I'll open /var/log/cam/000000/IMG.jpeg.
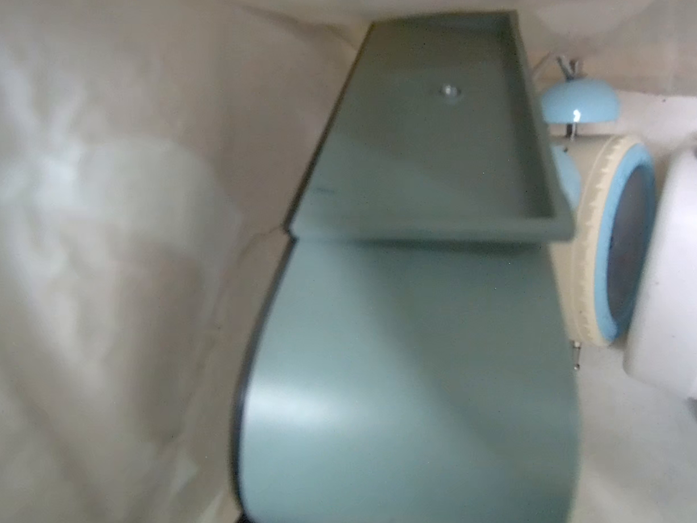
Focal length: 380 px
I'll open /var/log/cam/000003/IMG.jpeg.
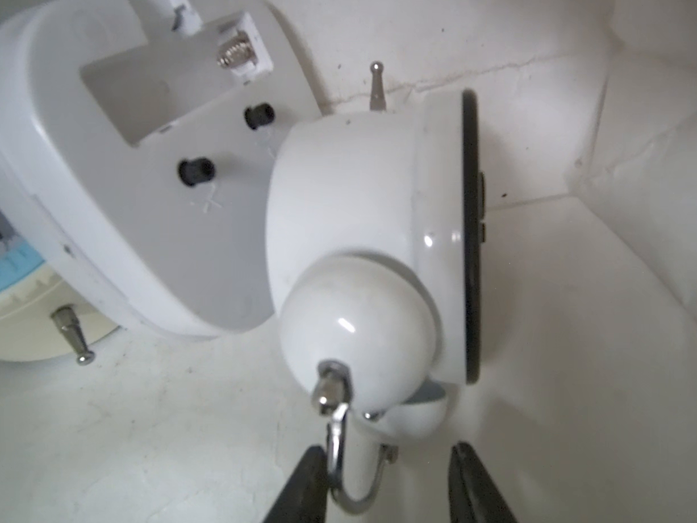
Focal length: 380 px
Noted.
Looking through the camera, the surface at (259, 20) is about 5 inches away.
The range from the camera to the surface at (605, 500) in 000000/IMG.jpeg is 6 inches.
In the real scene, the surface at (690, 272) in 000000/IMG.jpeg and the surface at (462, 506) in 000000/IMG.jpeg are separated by 4 inches, point to point.
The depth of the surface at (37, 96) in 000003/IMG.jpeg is 3 inches.
